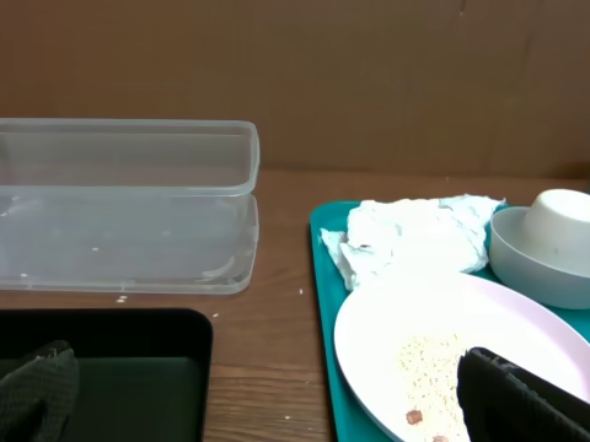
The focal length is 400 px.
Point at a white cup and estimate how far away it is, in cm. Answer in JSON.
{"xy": [568, 220], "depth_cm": 32.7}
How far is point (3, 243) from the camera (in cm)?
35.0
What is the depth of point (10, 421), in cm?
7.1
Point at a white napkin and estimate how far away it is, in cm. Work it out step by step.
Pixel: (412, 235)
Edges: (328, 249), (485, 226)
Size in the image = sqrt((485 - 328)^2 + (249 - 226)^2) = 159 px
Real size ≈ 15.7 cm
Distance from the camera = focal length * real size / size in the image = 400 * 15.7 / 159 = 39.5 cm
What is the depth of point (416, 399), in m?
0.26
